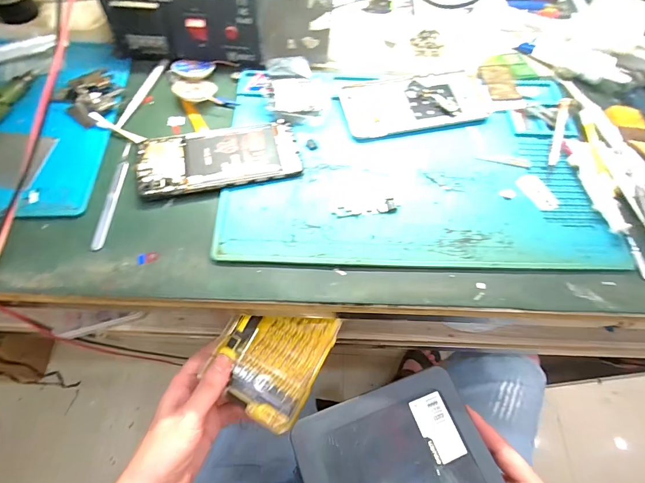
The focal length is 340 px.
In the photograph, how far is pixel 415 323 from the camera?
0.43m

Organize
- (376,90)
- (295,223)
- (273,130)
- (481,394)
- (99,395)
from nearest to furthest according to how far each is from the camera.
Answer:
1. (295,223)
2. (273,130)
3. (376,90)
4. (481,394)
5. (99,395)

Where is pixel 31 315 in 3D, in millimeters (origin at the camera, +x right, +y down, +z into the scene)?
(-317, 81, 365)

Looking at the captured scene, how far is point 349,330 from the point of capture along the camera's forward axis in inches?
17.56

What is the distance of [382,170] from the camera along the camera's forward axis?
0.35 m

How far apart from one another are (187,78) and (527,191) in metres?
0.39

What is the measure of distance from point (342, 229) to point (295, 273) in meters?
0.06

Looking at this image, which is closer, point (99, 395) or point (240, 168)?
point (240, 168)

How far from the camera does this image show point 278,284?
0.29 m

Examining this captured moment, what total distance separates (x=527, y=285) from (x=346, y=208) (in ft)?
0.56

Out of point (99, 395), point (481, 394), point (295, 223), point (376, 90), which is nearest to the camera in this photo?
point (295, 223)

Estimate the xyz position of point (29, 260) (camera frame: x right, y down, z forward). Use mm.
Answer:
(-251, 16, 287)

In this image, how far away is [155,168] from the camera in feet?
1.08

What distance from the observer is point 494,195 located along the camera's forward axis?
347 millimetres

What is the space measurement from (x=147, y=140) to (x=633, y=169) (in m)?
0.50

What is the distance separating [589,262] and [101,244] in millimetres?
434

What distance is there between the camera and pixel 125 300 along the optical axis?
0.28 meters

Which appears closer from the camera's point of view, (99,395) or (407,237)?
(407,237)

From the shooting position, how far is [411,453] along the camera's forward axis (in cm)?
30.8

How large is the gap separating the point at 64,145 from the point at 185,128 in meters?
0.12

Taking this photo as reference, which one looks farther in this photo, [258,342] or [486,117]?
[486,117]

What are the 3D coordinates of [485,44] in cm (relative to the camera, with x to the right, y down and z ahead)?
(21.6, -26.3, 46.5)

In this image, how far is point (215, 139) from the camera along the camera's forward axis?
13.84 inches
